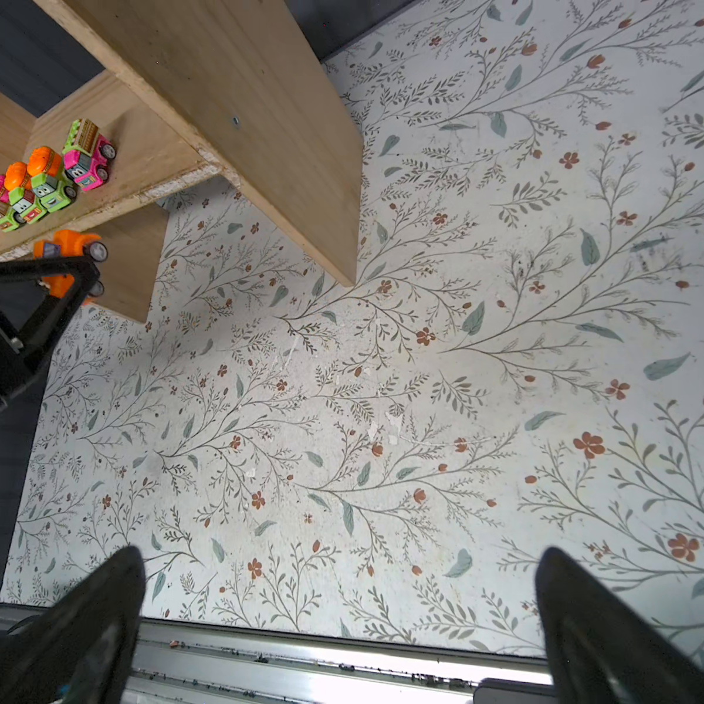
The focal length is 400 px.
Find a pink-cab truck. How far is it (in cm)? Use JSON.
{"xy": [89, 152], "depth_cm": 35.4}
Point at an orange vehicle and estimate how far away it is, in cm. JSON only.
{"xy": [70, 243], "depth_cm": 25.1}
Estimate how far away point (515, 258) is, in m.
0.377
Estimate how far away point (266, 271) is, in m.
0.541
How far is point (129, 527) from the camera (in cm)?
53.0
